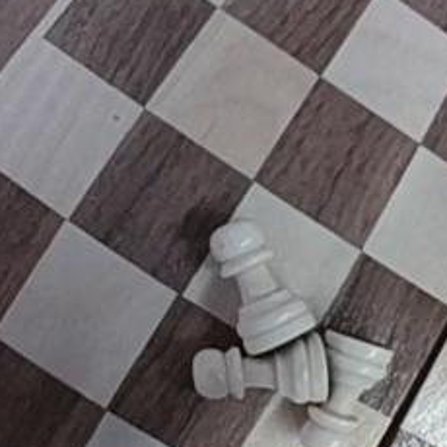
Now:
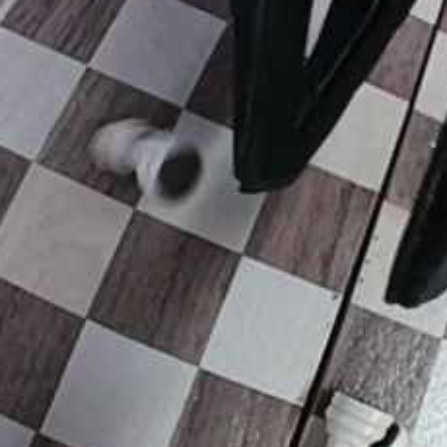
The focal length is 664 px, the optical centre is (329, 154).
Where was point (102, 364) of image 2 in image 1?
[262, 231]
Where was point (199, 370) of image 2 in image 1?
[361, 253]
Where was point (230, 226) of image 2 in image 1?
[412, 113]
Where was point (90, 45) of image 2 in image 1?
out of view
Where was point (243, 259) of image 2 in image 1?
[420, 149]
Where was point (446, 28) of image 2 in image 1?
out of view
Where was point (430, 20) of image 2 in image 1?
out of view
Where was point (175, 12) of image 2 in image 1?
out of view
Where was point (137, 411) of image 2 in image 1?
[290, 286]
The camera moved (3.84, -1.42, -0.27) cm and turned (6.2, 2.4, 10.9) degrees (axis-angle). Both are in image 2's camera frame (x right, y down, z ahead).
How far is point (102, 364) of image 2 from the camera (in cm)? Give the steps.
Match in image 1: (262, 231)
Lens distortion: too large to triangulate
Estimated depth ~ 14.8 cm
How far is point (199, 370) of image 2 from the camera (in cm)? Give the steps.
Match in image 1: (361, 253)
Lens distortion: too large to triangulate
Estimated depth ~ 15.3 cm
